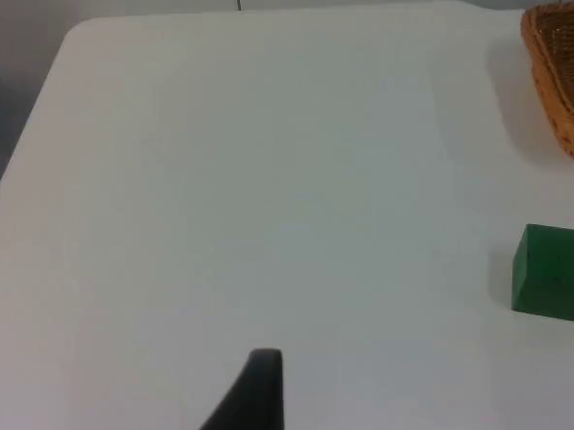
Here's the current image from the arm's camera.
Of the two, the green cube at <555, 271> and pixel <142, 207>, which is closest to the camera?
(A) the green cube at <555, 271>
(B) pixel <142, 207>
(A)
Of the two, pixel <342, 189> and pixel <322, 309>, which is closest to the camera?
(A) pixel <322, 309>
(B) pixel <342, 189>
(A)
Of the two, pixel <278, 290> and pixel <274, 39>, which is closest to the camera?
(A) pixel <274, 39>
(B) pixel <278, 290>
(B)
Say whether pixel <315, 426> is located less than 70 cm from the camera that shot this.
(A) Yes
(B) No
(A)
